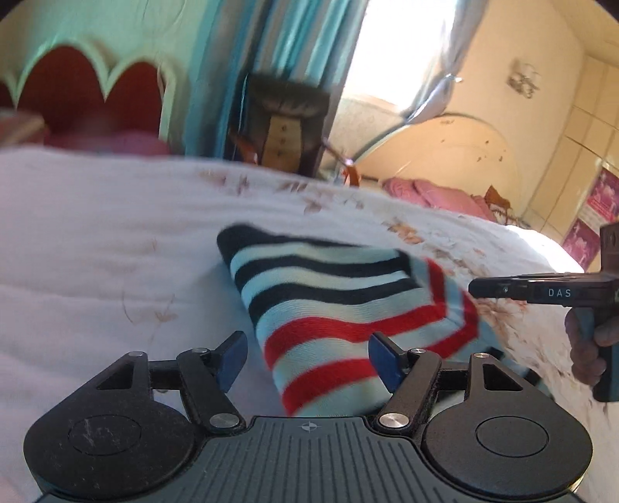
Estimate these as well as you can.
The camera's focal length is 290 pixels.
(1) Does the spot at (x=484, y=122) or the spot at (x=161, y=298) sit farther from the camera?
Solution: the spot at (x=484, y=122)
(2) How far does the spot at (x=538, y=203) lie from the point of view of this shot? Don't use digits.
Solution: eight feet
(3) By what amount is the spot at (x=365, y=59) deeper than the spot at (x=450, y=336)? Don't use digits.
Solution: four feet
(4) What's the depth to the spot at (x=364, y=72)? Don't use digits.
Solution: five feet
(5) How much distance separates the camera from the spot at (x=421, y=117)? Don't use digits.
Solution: five feet
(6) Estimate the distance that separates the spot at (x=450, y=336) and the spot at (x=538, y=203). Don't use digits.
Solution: eleven feet
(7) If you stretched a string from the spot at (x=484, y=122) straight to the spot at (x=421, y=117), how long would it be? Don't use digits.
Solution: two feet
